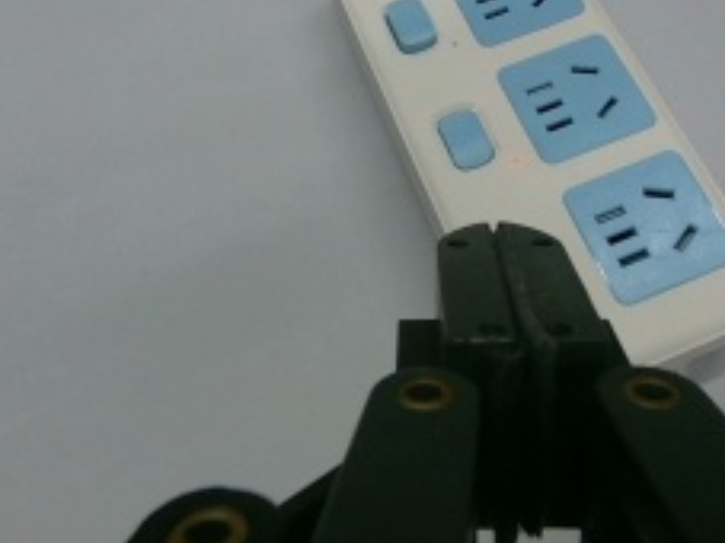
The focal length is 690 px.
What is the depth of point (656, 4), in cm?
23.9
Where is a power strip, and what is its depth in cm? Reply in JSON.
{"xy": [538, 135], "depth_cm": 18.7}
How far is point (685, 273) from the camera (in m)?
0.170
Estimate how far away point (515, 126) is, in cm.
18.9
